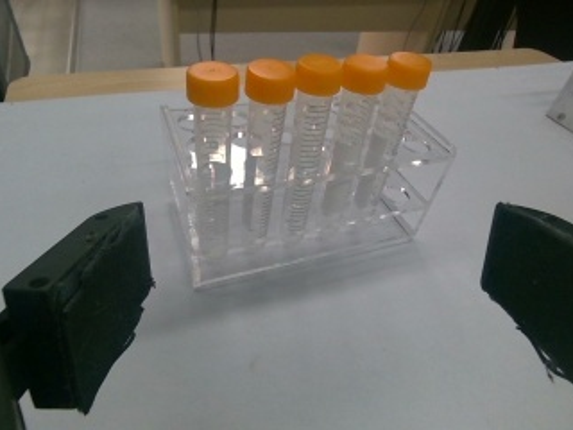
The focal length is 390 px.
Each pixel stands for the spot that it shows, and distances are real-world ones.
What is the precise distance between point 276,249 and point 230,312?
4.8cm

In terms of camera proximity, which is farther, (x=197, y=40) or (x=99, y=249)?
(x=197, y=40)

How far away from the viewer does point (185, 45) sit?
157.1 centimetres

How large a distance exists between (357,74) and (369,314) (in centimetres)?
12.9

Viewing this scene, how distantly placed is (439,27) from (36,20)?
2.258 metres

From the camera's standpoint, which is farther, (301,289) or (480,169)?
(480,169)

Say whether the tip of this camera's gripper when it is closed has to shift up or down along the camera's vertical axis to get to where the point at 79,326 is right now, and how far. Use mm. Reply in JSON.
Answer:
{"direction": "down", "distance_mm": 17}

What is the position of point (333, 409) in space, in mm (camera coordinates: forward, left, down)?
(181, -22, 90)

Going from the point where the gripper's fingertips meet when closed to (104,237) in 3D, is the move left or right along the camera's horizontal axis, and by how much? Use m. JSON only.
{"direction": "left", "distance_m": 0.042}

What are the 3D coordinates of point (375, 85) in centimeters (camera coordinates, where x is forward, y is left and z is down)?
(17.4, -3.9, -5.8)

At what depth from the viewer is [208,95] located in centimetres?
14.9

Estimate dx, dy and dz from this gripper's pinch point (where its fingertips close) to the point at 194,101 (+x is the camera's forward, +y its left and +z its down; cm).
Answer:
(4.0, 4.3, -4.7)

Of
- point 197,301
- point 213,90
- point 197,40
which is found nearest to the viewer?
point 213,90

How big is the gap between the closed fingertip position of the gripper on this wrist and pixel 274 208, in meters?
0.112

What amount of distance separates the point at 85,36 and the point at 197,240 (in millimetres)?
2476

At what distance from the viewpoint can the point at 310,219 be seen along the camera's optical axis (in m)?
0.233

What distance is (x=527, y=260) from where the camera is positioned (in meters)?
0.086

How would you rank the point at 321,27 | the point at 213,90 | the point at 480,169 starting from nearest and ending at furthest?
1. the point at 213,90
2. the point at 480,169
3. the point at 321,27

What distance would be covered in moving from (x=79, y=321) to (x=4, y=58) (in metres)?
1.632

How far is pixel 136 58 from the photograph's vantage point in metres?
2.031

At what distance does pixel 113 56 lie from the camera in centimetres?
201.2

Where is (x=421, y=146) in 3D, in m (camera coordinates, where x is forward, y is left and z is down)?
(0.232, -0.080, -0.041)

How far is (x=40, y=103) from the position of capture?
0.343 meters

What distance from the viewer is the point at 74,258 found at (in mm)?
67

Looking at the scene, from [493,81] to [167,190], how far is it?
1.448 ft

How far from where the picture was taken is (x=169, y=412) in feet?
0.559

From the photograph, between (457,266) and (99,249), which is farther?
(457,266)
